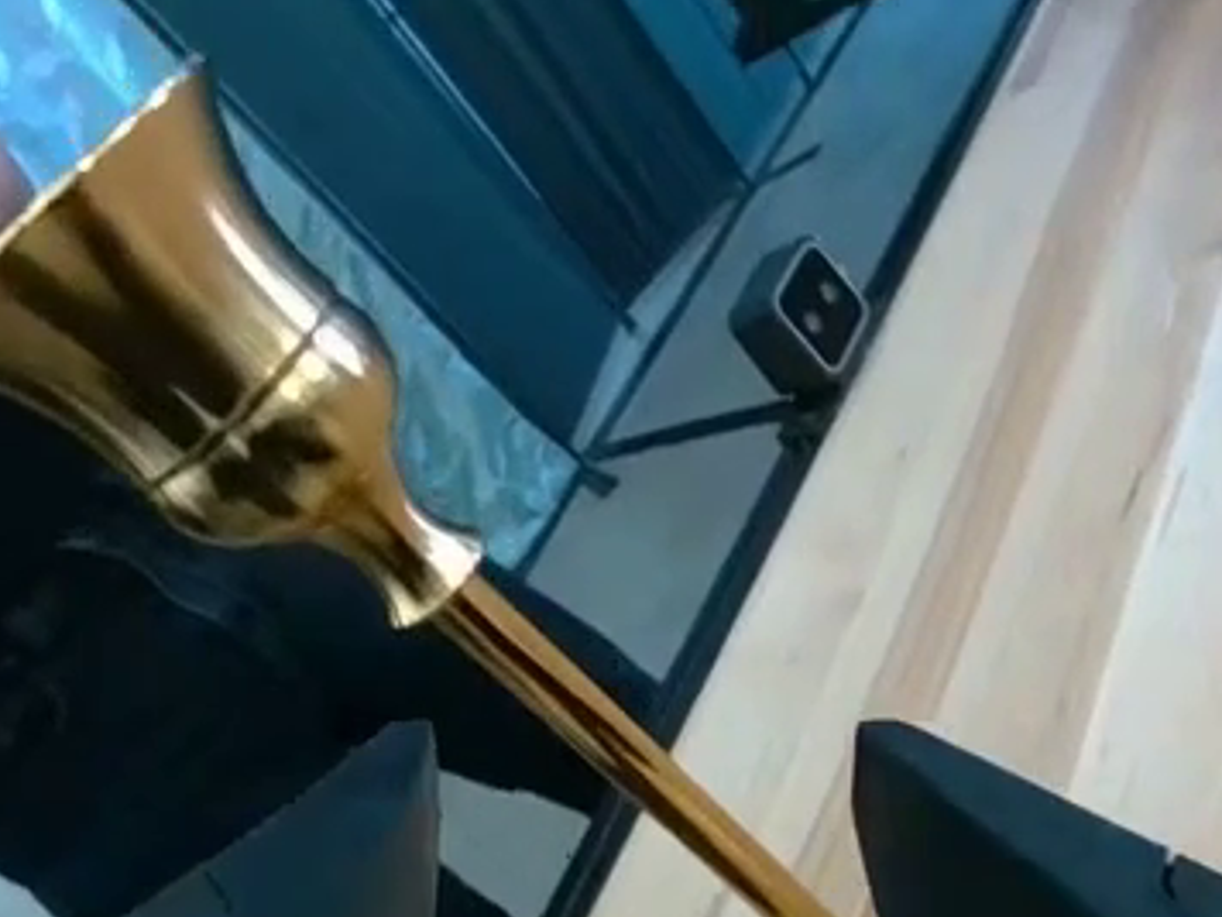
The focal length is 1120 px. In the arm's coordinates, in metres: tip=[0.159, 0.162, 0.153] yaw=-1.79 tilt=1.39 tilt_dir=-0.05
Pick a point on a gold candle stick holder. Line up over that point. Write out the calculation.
Gold candle stick holder: at (139, 317)
Going straight down, the gripper lands at: (674, 780)
Gap right in the image ≈ 0.004 m
Gap up in the image ≈ -0.006 m (as if seen from straight overhead; perspective puts the point's pixel above the landing spot)
Image right, in the arm's axes = (cos(yaw), sin(yaw)) = (cos(-1.79), sin(-1.79)) = (-0.217, -0.976)
Image up, in the arm's axes = (-sin(yaw), cos(yaw)) = (0.976, -0.217)
Move = gap right · image right + gap up · image up = 0.004 · (-0.217, -0.976) + (-0.006) · (0.976, -0.217) = (-0.007, -0.003) m
Goal = tip + move = (0.159, 0.162) + (-0.007, -0.003) = (0.152, 0.159) m
Distance to move = √((-0.007)² + (-0.003)²) = 0.008 m
Lined up already (within 0.02 m)? 0.008 < 0.02, so yes
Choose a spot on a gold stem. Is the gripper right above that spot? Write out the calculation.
Gold stem: at (482, 619)
Going straight down, the gripper lands at: (674, 780)
Gap right in the image ≈ -0.004 m
Gap up in the image ≈ 0.007 m
Image right, in the arm's axes = (cos(yaw), sin(yaw)) = (cos(-1.79), sin(-1.79)) = (-0.217, -0.976)
Image up, in the arm's axes = (-sin(yaw), cos(yaw)) = (0.976, -0.217)
Move = gap right · image right + gap up · image up = -0.004 · (-0.217, -0.976) + 0.007 · (0.976, -0.217) = (0.008, 0.002) m
Goal = tip + move = (0.159, 0.162) + (0.008, 0.002) = (0.167, 0.164) m
Distance to move = √(0.008² + 0.002²) = 0.008 m
Lined up (within 0.02 m)? 0.008 < 0.02, so yes
